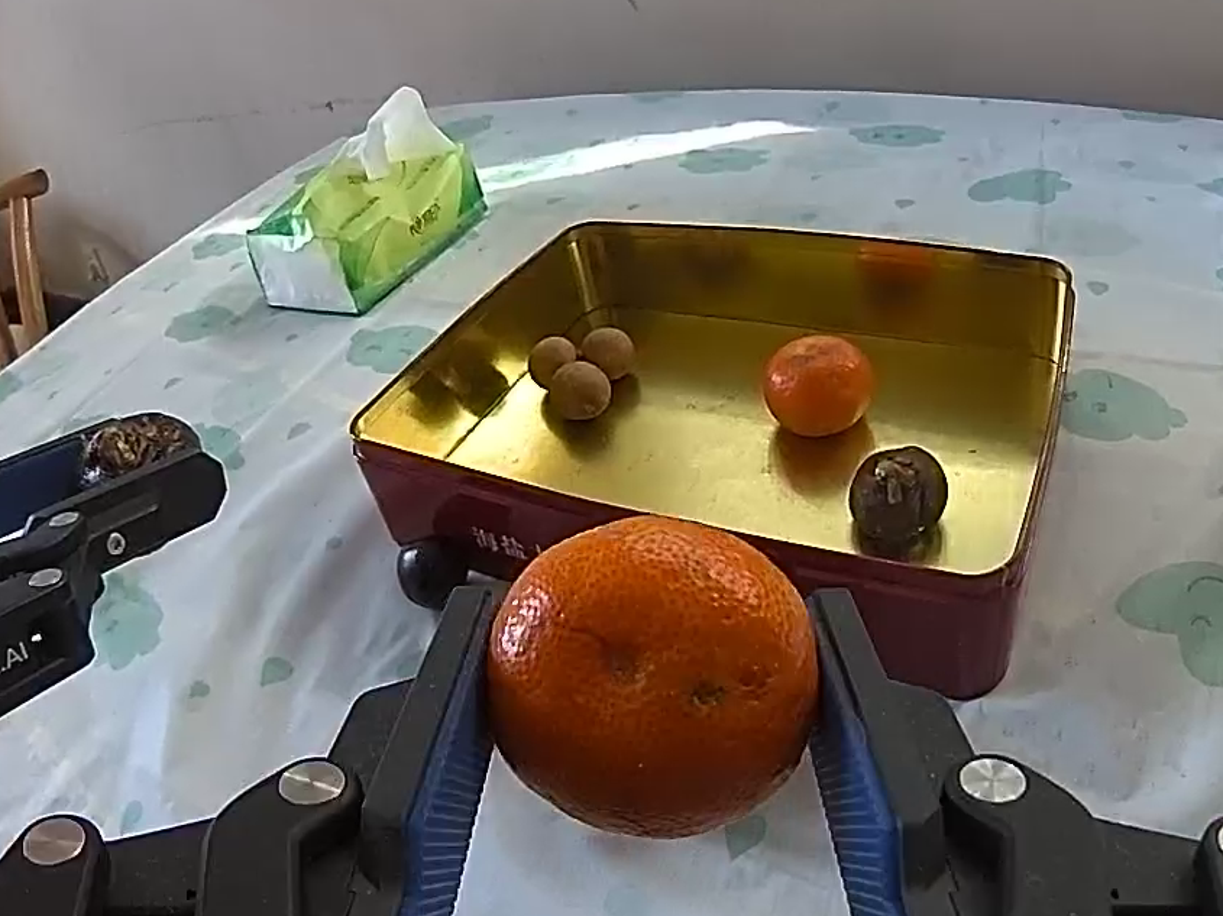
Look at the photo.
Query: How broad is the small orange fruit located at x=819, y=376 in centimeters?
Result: ~4.3 cm.
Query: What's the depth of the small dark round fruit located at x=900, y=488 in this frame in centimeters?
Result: ~28.4 cm.
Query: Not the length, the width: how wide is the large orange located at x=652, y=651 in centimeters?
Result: ~3.9 cm.
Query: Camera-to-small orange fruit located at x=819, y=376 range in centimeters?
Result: ~32.8 cm.
